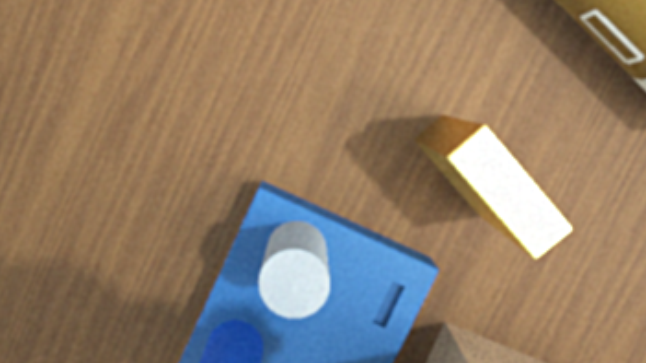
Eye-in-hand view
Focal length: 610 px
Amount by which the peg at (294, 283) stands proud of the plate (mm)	45 mm
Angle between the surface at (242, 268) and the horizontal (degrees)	0°
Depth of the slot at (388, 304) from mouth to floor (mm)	4 mm
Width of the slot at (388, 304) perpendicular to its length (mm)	6 mm
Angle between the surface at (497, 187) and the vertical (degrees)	90°
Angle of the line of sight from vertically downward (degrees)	9°
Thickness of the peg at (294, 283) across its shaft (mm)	26 mm
